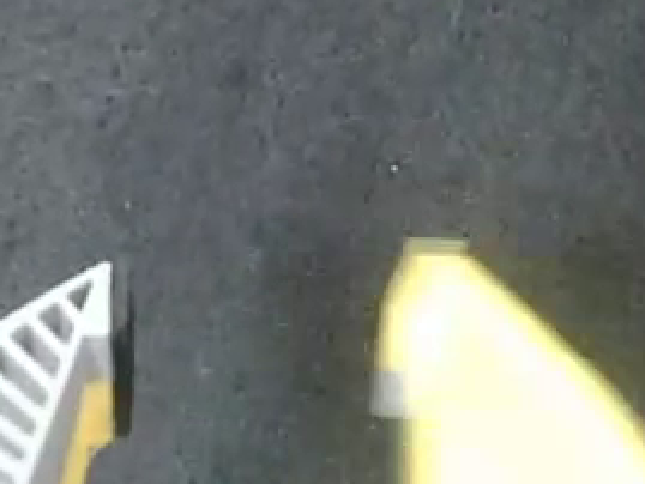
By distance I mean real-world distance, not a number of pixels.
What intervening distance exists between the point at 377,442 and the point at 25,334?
6.4 centimetres

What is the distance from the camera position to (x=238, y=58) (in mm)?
160

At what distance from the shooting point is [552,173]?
6.37 inches

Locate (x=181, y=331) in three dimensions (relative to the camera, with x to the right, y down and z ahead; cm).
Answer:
(-2.0, 1.3, 15.9)

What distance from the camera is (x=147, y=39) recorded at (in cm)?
15.9

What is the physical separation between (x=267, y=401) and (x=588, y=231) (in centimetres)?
5.2

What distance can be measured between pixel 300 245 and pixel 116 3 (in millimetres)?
46

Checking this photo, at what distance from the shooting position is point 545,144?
16.2 centimetres

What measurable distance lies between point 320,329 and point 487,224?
2.8cm

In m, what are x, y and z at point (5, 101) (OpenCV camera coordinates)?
(-0.047, -0.021, 0.158)

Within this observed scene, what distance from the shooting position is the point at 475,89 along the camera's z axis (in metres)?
0.161

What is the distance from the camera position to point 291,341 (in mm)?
159

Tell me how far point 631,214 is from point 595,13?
0.029 meters

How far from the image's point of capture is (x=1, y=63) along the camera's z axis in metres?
0.158

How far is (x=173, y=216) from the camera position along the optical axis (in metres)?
0.159

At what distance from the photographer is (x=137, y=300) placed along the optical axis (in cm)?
15.9

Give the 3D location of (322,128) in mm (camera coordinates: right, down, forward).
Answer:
(0, -17, 160)

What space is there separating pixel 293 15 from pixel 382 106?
0.019 m
